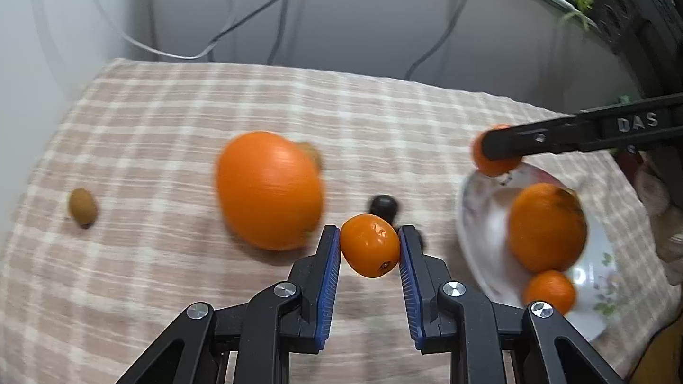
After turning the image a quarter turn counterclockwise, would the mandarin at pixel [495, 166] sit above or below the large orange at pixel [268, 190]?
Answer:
above
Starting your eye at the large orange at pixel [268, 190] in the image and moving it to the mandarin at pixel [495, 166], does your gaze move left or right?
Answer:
right
